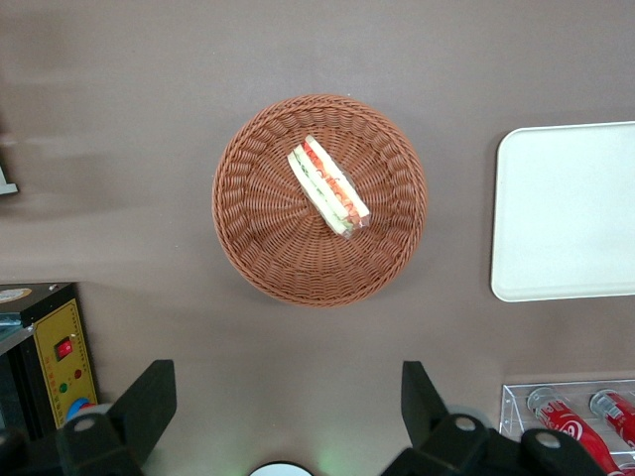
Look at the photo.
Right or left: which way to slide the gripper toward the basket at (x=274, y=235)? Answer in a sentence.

To bring the tool in line with the basket at (x=274, y=235), nudge it left.

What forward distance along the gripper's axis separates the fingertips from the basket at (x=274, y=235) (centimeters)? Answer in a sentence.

Along the tool axis, the basket at (x=274, y=235) sits beyond the tool tip by 42.4 centimeters.

